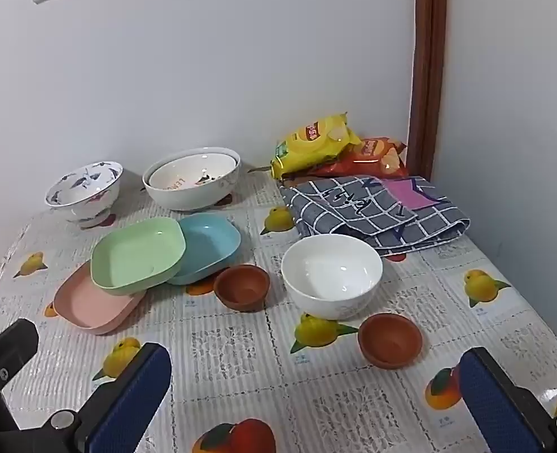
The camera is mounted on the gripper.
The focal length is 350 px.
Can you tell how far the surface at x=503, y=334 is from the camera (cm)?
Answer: 35.6 cm
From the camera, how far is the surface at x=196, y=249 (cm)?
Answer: 54.2 cm
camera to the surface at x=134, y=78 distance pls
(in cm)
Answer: 64.4 cm
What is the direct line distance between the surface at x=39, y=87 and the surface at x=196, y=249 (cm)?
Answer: 53.9 cm
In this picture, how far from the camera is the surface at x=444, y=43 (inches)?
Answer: 25.3 in
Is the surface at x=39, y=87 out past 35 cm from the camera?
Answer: yes
